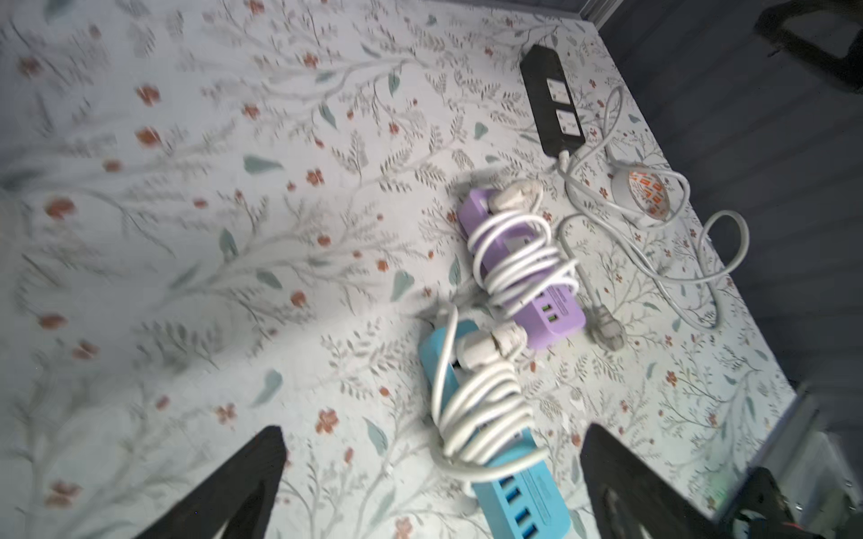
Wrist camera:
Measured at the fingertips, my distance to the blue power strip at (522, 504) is 16.7 cm.
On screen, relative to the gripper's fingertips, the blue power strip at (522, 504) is lower.
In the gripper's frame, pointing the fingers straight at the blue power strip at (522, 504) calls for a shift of 6.4 cm to the right and 14.3 cm down.
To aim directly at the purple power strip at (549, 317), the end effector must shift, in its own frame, down.
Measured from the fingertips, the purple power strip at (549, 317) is 19.2 cm away.
